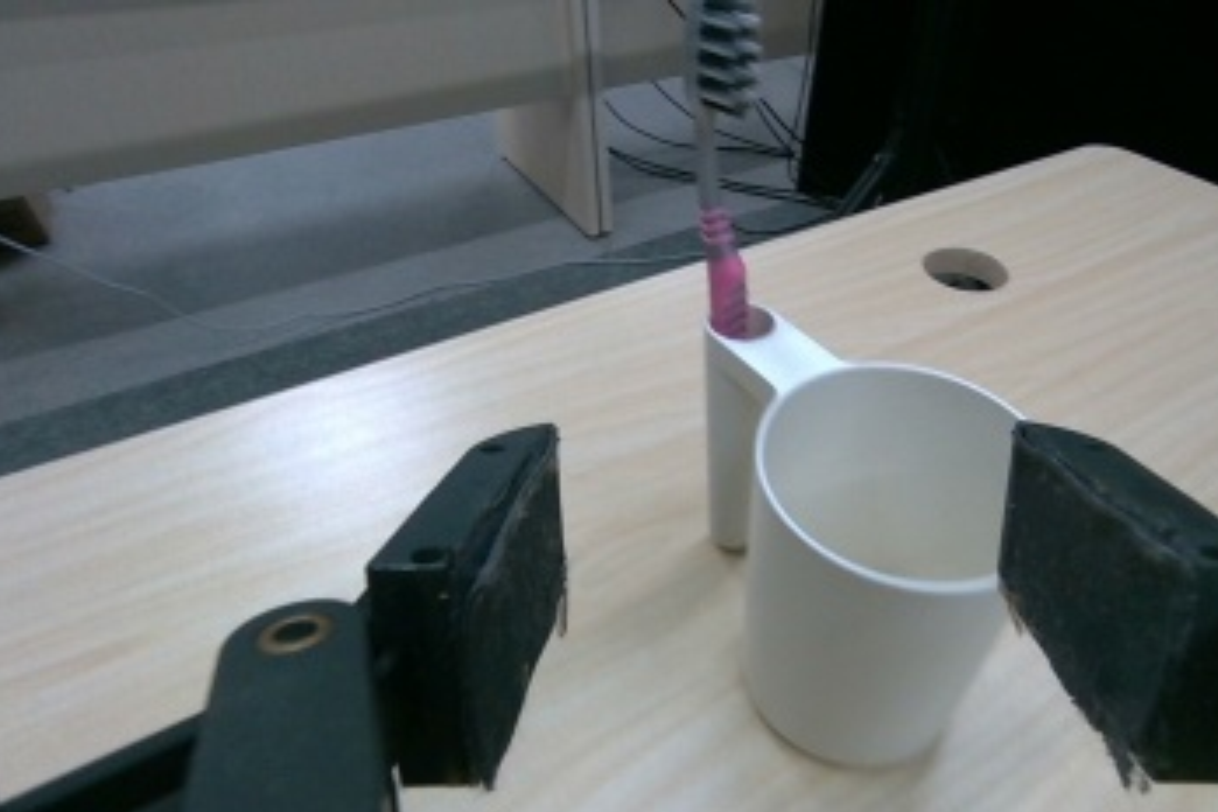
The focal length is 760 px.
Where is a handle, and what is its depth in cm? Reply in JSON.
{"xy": [757, 365], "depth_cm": 20.8}
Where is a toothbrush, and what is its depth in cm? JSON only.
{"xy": [715, 68], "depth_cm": 18.0}
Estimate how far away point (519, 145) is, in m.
1.885
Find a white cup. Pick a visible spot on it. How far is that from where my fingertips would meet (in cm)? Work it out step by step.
Where the fingertips would meet: pixel (789, 470), depth ≈ 11.4 cm
White cup: pixel (862, 449), depth ≈ 22.4 cm
Forward = object depth − fingertip depth = 22.4 − 11.4 = 11.0 cm
Right of the fingertips ≈ 3.1 cm
Down from the fingertips ≈ 0.1 cm
Straight-line distance = √(forward² + right² + down²) = √(11.0² + 3.1² + 0.1²) = 11.4 cm
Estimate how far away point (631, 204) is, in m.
1.871
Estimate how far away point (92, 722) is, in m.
0.226
